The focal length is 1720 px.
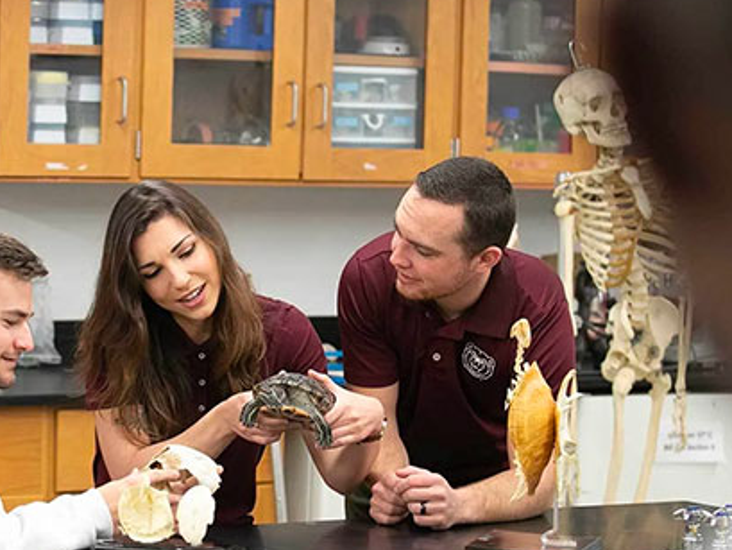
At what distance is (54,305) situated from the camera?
5137 mm

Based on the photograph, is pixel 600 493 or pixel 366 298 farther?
pixel 600 493

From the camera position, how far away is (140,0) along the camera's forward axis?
4.88 m

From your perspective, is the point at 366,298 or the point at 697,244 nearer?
the point at 697,244

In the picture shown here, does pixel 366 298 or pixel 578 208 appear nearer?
pixel 366 298

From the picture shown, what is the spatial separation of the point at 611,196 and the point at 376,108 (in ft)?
3.79

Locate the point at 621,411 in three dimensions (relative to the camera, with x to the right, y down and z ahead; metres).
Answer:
(0.68, 0.36, 4.62)

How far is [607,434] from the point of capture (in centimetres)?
498

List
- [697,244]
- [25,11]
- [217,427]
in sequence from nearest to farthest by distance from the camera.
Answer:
[697,244] < [217,427] < [25,11]

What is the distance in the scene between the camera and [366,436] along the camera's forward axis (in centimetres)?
319

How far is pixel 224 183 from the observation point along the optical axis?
5.16 m

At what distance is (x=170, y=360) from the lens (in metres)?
3.36

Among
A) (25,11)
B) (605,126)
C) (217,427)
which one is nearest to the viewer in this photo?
(217,427)

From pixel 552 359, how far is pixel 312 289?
2.13 m

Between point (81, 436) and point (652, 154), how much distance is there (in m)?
4.02

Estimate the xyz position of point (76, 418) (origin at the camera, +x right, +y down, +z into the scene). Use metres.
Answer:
(-0.76, 0.38, 4.49)

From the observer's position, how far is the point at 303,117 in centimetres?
510

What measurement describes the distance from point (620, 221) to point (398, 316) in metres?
1.00

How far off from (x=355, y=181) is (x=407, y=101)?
12.6 inches

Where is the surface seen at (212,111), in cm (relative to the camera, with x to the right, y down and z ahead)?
(-45, -48, 502)

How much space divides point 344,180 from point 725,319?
4.57 meters

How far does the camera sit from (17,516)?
2.69 meters

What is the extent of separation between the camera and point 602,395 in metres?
5.08
